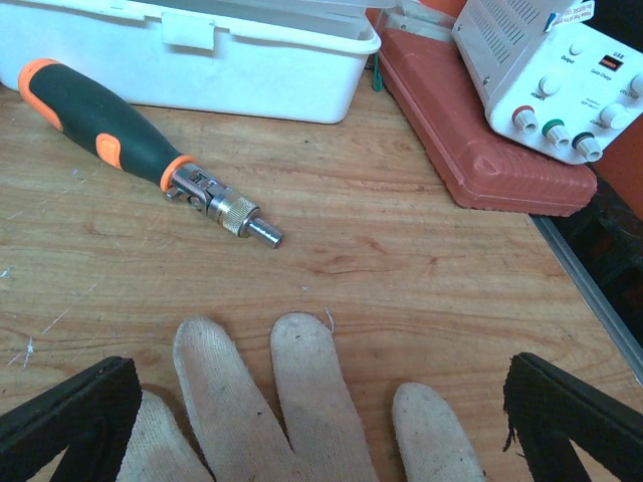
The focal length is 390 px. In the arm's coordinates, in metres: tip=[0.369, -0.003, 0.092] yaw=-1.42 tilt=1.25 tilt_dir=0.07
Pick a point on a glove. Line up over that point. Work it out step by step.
Glove: pixel (244, 444)
Spot straight below the gripper: (278, 456)
Error right in the image ≈ -0.014 m
Error up in the image ≈ 0.004 m
Image right, in the arm's axes = (cos(yaw), sin(yaw)) = (cos(-1.42), sin(-1.42)) = (0.150, -0.989)
Image up, in the arm's axes = (-sin(yaw), cos(yaw)) = (0.989, 0.150)
Move = error right × image right + error up × image up = -0.014 × (0.150, -0.989) + 0.004 × (0.989, 0.150) = (0.002, 0.014) m
Goal = tip + move = (0.369, -0.003) + (0.002, 0.014) = (0.371, 0.011) m
Length of the move = √(0.002² + 0.014²) = 0.014 m
Lined up already (within 0.02 m)? 0.014 < 0.02, so yes
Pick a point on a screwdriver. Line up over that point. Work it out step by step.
Screwdriver: pixel (78, 105)
Spot straight below the gripper: (278, 456)
Error right in the image ≈ -0.133 m
Error up in the image ≈ 0.164 m
Image right, in the arm's axes = (cos(yaw), sin(yaw)) = (cos(-1.42), sin(-1.42)) = (0.150, -0.989)
Image up, in the arm's axes = (-sin(yaw), cos(yaw)) = (0.989, 0.150)
Move = error right × image right + error up × image up = -0.133 × (0.150, -0.989) + 0.164 × (0.989, 0.150) = (0.142, 0.156) m
Goal = tip + move = (0.369, -0.003) + (0.142, 0.156) = (0.511, 0.153) m
Length of the move = √(0.142² + 0.156²) = 0.211 m
Lined up already (within 0.02 m)? 0.211 ≥ 0.02, so no
